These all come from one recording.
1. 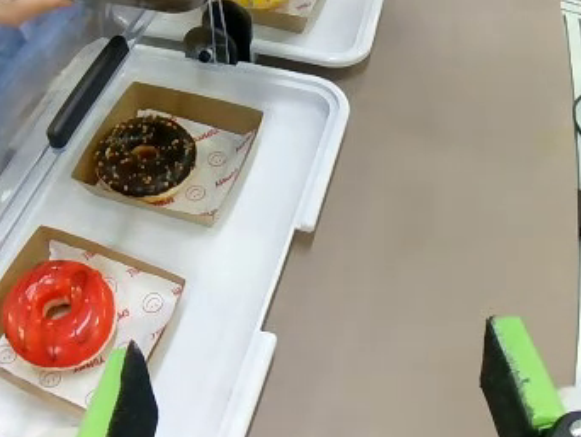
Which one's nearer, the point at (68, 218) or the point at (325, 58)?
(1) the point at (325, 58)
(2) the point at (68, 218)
2
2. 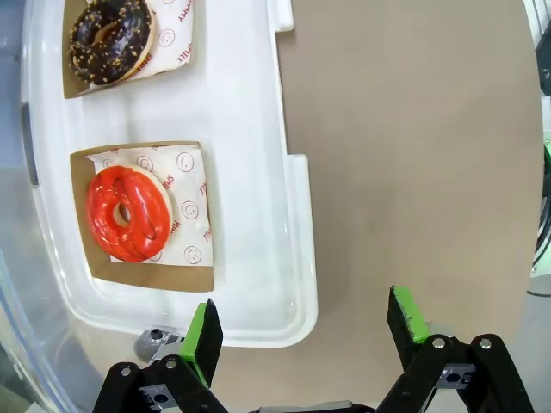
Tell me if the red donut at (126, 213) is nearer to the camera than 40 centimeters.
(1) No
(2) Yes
2
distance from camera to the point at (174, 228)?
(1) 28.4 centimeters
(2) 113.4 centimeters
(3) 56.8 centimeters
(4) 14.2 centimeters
1
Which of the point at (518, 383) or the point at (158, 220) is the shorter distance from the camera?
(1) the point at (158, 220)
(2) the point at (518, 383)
2
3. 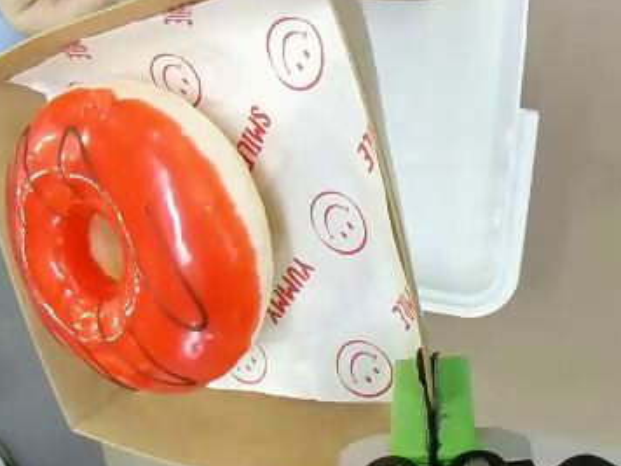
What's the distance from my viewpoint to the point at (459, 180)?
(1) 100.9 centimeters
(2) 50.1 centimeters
2
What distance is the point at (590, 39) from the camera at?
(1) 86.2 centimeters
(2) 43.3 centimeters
2
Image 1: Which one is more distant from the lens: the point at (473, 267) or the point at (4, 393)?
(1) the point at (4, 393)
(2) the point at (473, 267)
2
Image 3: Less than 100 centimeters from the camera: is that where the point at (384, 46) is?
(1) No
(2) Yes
2
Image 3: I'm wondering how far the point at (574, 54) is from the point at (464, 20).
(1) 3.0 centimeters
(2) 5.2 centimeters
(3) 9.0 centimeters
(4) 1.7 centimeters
3
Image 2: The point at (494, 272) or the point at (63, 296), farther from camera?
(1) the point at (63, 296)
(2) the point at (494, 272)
1
